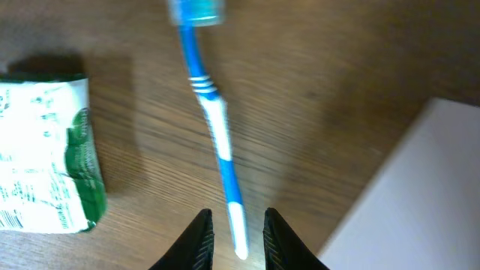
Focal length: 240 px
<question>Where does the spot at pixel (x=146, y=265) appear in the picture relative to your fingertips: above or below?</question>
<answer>below</answer>
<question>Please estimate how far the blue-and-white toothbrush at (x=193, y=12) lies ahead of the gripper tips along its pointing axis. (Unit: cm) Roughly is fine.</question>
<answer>7</answer>
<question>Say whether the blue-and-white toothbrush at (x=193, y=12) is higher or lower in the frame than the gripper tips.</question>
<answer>higher</answer>
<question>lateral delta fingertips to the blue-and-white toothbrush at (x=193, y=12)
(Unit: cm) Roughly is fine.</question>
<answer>2 to the left</answer>
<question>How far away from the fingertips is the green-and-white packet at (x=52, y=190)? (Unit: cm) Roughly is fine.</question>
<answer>10</answer>
